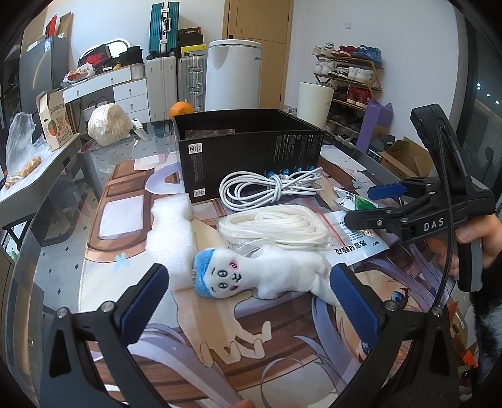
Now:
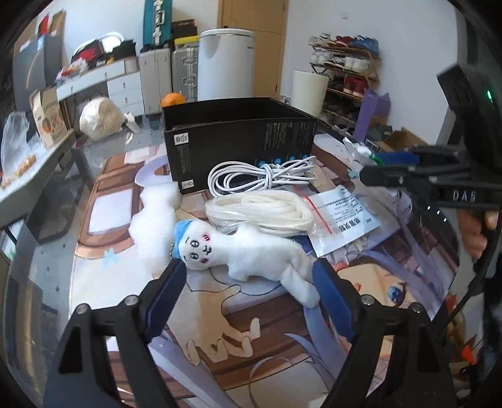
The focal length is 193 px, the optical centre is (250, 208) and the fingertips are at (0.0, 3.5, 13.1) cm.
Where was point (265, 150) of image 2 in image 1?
[274, 161]
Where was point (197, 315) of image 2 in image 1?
[210, 320]
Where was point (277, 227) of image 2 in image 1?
[294, 242]
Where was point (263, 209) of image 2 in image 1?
[279, 225]
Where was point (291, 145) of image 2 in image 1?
[299, 156]
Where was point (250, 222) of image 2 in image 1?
[268, 239]
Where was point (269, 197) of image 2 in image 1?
[282, 212]
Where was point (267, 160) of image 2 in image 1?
[276, 171]
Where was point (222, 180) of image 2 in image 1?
[233, 189]
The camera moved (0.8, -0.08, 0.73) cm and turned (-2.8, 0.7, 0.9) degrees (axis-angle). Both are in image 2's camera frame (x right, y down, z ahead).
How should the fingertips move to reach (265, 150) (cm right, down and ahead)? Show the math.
In image 1: (274, 161)
Lens distortion: small
Without the rotation = (274, 161) rotated by (2.8, -0.7, -0.9) degrees = (271, 151)
Shift in x = 271 - 265 = 6 px, too small to triangulate
Depth by eye ≈ 20.8 cm
Right of the camera ≈ 1.7 cm
Down from the camera ≈ -6.5 cm
Offset = (right, down, depth) - fingertips = (1.7, -6.5, 20.8) - (0.0, 3.5, 13.1) = (1.7, -10.0, 7.7) cm
Would closing now pinch that exact spot? no
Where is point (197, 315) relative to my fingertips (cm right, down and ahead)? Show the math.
In image 1: (210, 320)
Lens distortion: too large to triangulate
Depth by eye ≈ 11.2 cm
Right of the camera ≈ -3.6 cm
Down from the camera ≈ 7.2 cm
Offset = (right, down, depth) - fingertips = (-3.6, 7.2, 11.2) - (0.0, 3.5, 13.1) = (-3.6, 3.7, -1.9) cm
Would closing now pinch that exact spot? no
